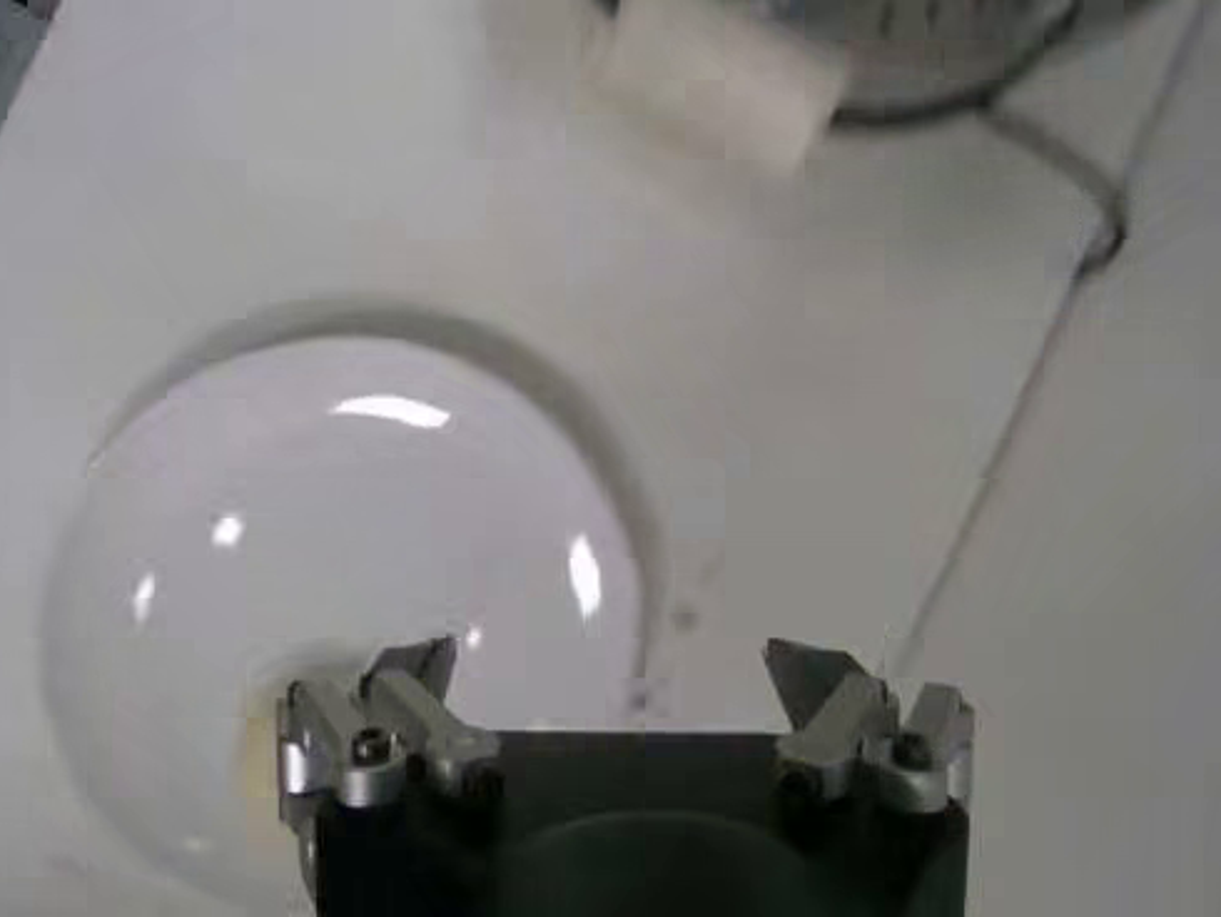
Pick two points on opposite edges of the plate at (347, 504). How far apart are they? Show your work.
Real span ≈ 31.0 cm
Edge pixels: (63, 747), (579, 453)
Span in pixels = √((579 − 63)² + (747 − 453)²) = 594 px
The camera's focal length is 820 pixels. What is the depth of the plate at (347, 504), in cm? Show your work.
Distance = focal length × real span ÷ span in pixels = 820 × 31.0 ÷ 594 = 42.8 cm
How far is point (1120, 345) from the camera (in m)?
0.543
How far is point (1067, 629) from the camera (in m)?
0.554
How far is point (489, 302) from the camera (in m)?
0.464
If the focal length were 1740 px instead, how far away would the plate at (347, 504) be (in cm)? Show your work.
Distance = focal length × real span ÷ span in pixels = 1740 × 31.0 ÷ 594 = 90.8 cm
